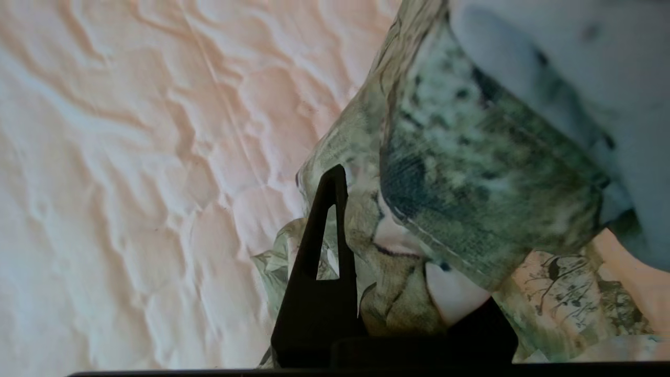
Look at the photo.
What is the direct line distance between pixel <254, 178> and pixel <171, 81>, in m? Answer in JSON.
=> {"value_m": 0.150}
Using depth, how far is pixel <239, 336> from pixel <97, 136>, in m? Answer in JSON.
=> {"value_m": 0.278}
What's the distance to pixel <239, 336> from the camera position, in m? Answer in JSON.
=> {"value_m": 0.375}
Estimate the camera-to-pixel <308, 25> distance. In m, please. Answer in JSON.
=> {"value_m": 0.404}
